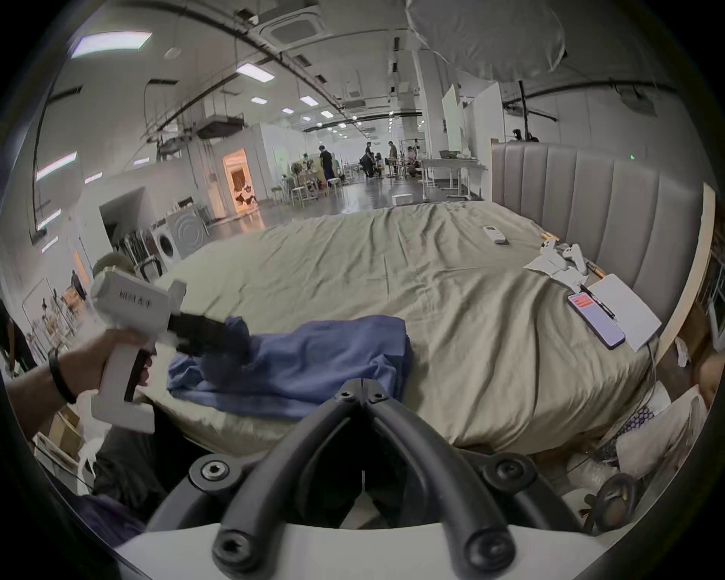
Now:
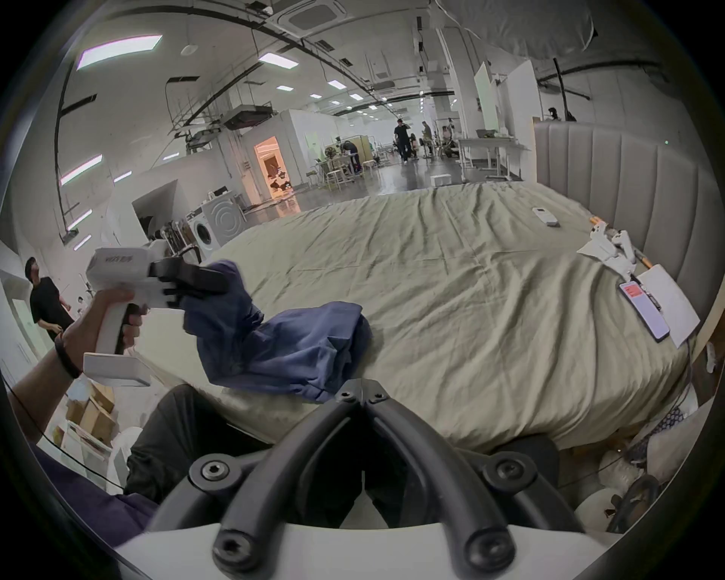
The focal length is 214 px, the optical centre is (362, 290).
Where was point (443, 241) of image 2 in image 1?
[389, 261]
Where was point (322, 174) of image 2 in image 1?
[287, 190]
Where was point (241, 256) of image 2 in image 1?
[200, 272]
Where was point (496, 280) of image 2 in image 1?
[436, 298]
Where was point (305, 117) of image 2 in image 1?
[275, 131]
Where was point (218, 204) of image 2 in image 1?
[182, 216]
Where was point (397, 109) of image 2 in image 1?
[366, 128]
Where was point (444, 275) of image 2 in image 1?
[385, 294]
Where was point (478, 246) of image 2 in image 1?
[422, 265]
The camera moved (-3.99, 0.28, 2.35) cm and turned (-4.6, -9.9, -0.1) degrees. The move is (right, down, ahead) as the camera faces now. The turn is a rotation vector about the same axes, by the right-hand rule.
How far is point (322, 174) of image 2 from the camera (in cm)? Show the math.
In image 1: (287, 190)
Lens distortion: too large to triangulate
Estimated depth ≈ 599.1 cm
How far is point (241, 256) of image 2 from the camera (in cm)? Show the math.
In image 1: (200, 272)
Lens distortion: too large to triangulate
Estimated depth ≈ 86.1 cm
